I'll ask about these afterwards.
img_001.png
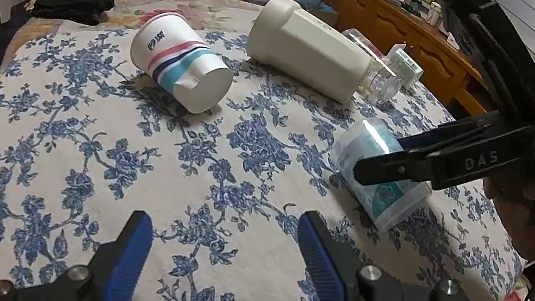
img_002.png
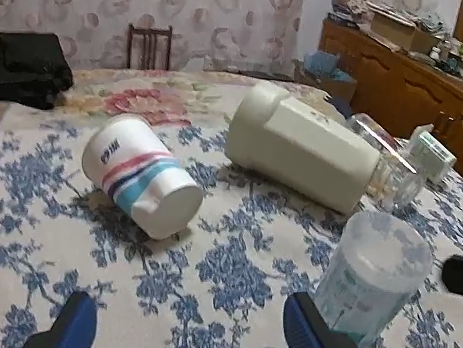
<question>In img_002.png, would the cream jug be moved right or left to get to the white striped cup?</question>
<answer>left</answer>
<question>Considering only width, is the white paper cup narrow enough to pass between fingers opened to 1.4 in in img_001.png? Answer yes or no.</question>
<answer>no</answer>
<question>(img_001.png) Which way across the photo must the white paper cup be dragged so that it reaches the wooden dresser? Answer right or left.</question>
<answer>right</answer>
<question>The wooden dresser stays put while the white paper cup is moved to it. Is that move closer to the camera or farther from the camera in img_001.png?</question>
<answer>farther</answer>
